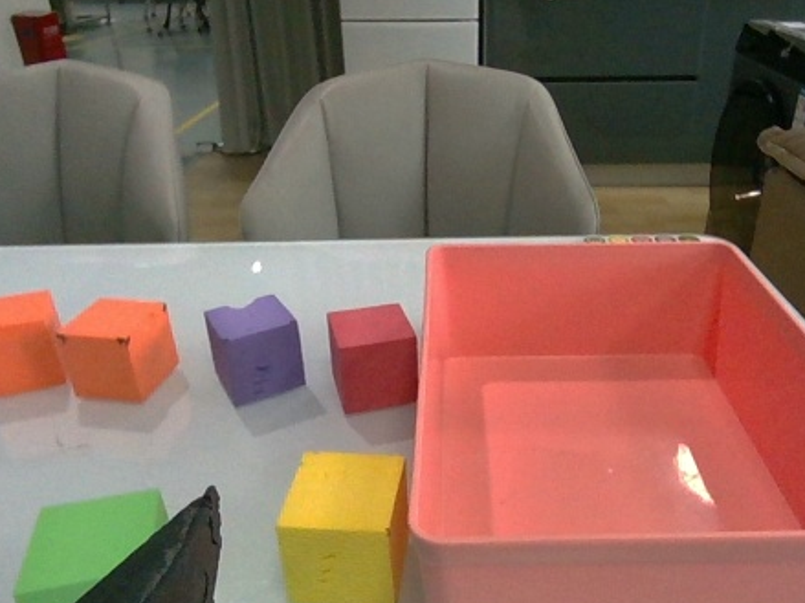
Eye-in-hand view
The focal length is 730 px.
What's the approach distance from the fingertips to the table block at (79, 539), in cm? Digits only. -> 19.1
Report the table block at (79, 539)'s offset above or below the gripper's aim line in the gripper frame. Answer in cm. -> 20.1 down
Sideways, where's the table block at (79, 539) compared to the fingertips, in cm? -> 18.8 left
